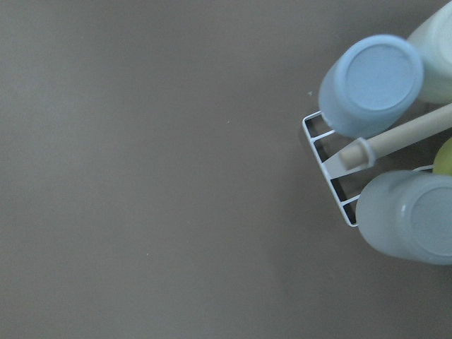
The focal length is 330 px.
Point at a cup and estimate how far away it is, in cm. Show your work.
Location: (372, 84)
Endpoints: (341, 57), (400, 116)
Apparent size = √((400 − 341)² + (116 − 57)²) = 83 px
True size ≈ 5.8 cm
Distance = focal length × true size ÷ apparent size = 330 × 5.8 ÷ 83 = 23.1 cm
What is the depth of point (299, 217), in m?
0.38
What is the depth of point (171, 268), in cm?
39.6
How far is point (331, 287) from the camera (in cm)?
36.5
